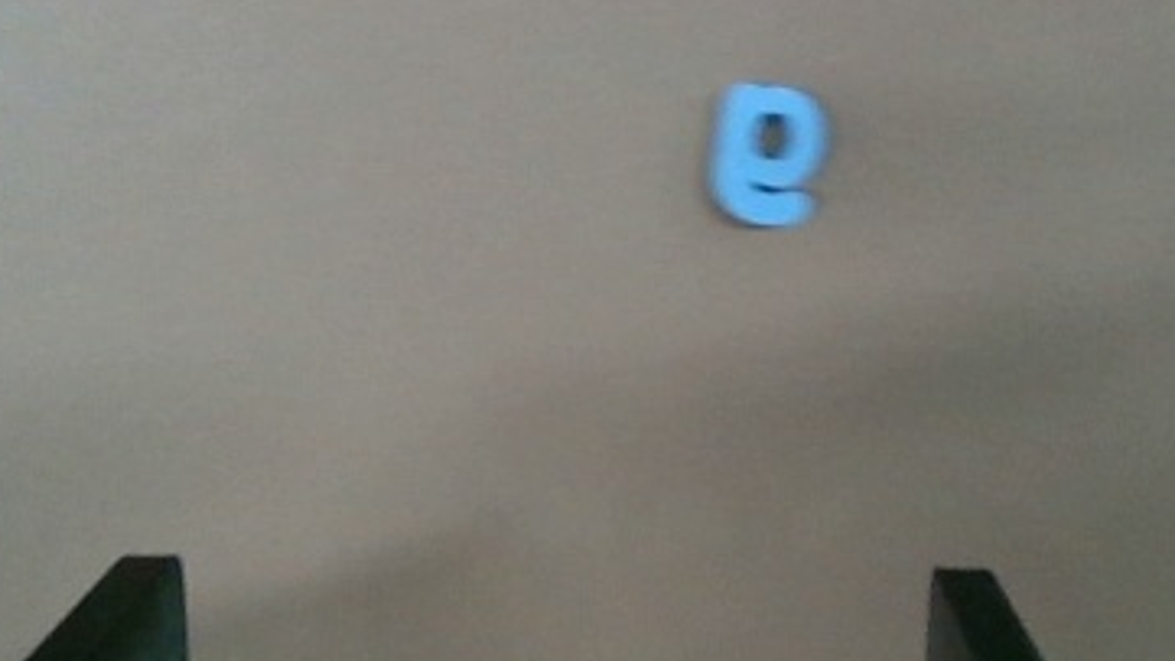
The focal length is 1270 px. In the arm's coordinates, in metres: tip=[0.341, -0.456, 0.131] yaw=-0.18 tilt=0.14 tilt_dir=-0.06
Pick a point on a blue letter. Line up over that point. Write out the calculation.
Blue letter: pixel (753, 177)
Going straight down, the gripper lands at: (514, 371)
Error right in the image ≈ 0.057 m
Error up in the image ≈ 0.045 m
Image right, in the arm's axes = (cos(yaw), sin(yaw)) = (cos(-0.18), sin(-0.18)) = (0.984, -0.179)
Image up, in the arm's axes = (-sin(yaw), cos(yaw)) = (0.179, 0.984)
Move = error right * image right + error up * image up = 0.057 * (0.984, -0.179) + 0.045 * (0.179, 0.984) = (0.064, 0.034) m
New position = tip + move = (0.341, -0.456) + (0.064, 0.034) = (0.405, -0.422) m
Length of the move = sqrt(0.064^2 + 0.034^2) = 0.072 m
Lined up to begin with (within 0.02 m)? 0.072 >= 0.02, so no
